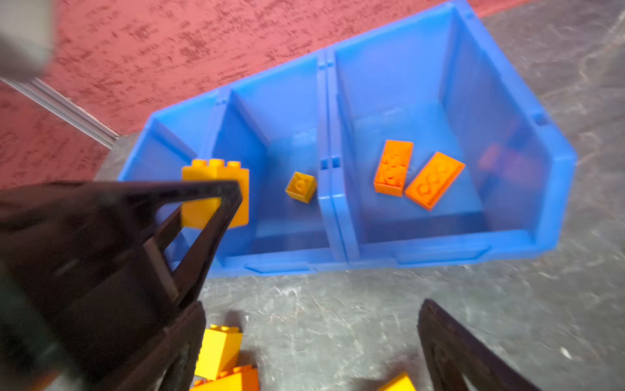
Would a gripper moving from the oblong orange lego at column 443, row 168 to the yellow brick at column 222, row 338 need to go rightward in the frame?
no

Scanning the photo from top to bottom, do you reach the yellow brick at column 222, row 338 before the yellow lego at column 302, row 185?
no

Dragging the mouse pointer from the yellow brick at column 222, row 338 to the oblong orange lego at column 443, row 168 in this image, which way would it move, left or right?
right

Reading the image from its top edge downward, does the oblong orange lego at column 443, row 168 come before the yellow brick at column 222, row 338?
yes

